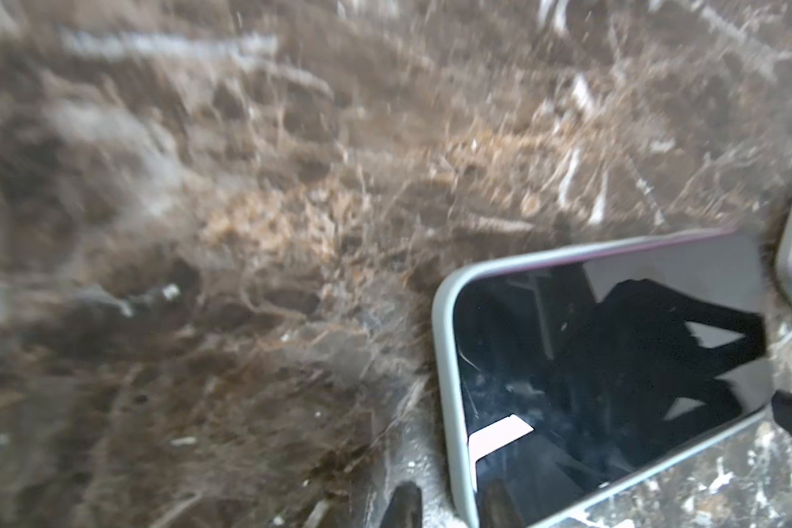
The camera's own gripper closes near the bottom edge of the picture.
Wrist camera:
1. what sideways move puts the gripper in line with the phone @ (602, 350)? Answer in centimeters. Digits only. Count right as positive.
5.2
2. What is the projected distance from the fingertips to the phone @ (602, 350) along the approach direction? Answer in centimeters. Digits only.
5.0
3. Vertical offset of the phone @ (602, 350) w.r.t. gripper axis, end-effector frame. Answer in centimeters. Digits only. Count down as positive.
-0.3
